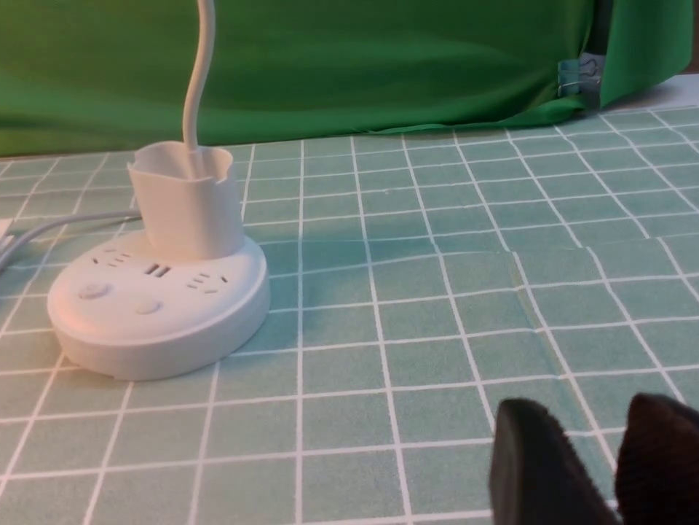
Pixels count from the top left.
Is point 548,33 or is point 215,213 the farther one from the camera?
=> Looks like point 548,33.
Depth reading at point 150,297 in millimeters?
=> 384 mm.
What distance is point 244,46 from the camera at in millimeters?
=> The camera is 606 mm from point 244,46.
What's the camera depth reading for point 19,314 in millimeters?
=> Somewhere near 430 mm.
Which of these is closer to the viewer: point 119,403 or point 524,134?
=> Point 119,403, by the look of it.
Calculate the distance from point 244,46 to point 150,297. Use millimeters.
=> roughly 312 mm
